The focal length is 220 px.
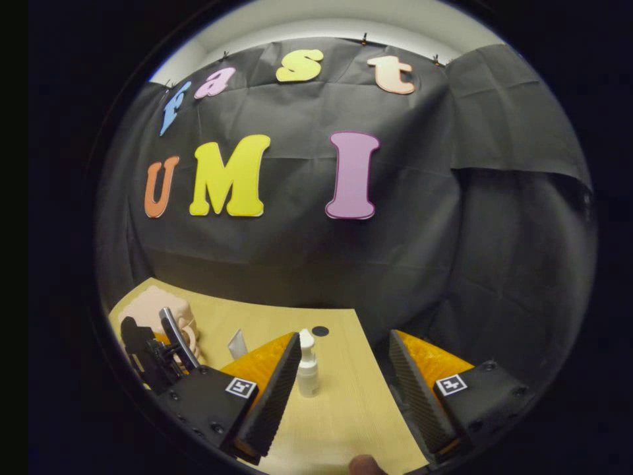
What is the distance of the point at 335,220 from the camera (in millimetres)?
712

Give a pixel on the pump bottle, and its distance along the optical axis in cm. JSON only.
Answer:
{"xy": [307, 367], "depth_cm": 32.4}

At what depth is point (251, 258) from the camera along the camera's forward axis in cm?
74.6

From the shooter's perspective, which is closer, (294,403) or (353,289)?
(294,403)

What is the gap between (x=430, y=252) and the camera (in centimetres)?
73.0

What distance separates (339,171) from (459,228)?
1.745ft

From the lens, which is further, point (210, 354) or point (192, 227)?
point (192, 227)

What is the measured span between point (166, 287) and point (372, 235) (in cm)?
92.1

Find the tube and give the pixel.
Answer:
(237, 344)

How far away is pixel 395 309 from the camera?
77.7cm

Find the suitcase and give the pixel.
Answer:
(150, 310)

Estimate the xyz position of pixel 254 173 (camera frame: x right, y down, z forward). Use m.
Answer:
(-0.214, -0.252, 0.697)

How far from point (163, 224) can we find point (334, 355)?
33.90 inches

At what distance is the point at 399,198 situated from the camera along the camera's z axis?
2.312 ft

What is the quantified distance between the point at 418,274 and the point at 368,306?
0.239 metres

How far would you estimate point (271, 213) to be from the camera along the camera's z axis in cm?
71.5

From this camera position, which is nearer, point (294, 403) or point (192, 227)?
point (294, 403)

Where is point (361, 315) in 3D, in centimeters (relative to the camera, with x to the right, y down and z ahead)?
(17.0, 34.3, 78.1)

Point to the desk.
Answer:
(345, 423)

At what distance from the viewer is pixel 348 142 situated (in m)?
0.656

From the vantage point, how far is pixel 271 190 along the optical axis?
2.311 ft
